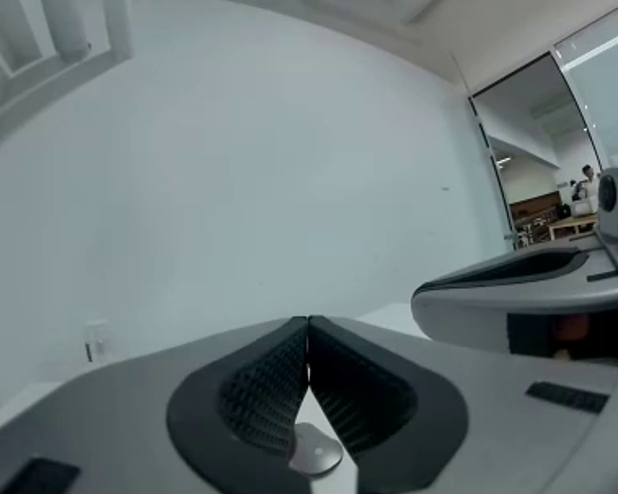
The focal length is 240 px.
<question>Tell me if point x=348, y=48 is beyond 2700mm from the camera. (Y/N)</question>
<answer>N</answer>
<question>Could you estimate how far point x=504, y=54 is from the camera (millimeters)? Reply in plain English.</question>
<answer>Looking through the camera, point x=504, y=54 is about 1632mm away.</answer>
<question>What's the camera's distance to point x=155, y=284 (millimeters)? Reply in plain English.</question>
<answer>The camera sees point x=155, y=284 at a depth of 758mm.</answer>
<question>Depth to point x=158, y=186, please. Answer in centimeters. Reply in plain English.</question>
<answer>Looking through the camera, point x=158, y=186 is about 77.6cm away.</answer>
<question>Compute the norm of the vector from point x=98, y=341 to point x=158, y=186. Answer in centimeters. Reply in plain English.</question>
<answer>A straight line from point x=98, y=341 to point x=158, y=186 would be 62.0cm long.</answer>
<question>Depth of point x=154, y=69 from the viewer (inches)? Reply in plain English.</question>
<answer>In camera coordinates, point x=154, y=69 has a depth of 29.9in.</answer>
